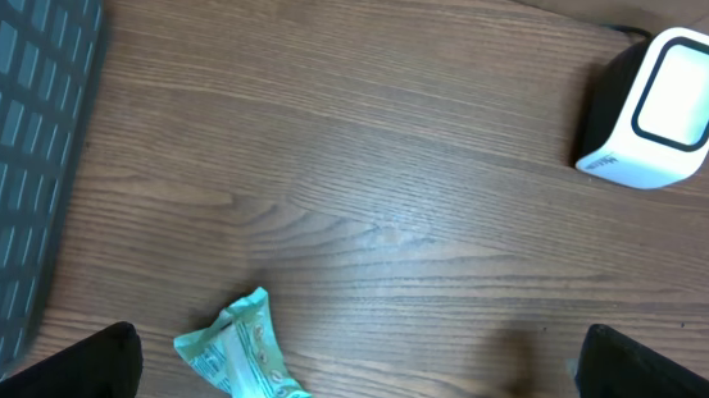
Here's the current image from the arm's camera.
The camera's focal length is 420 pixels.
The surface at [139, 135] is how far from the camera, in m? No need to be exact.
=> About 0.36 meters from the camera.
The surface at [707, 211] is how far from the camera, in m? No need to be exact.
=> About 0.43 meters from the camera.
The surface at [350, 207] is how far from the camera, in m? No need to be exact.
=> About 0.38 meters from the camera.
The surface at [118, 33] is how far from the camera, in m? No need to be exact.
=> About 0.37 meters from the camera.
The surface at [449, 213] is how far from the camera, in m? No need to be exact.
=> About 0.39 meters from the camera.
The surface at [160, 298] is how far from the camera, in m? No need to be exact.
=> About 0.35 meters from the camera.
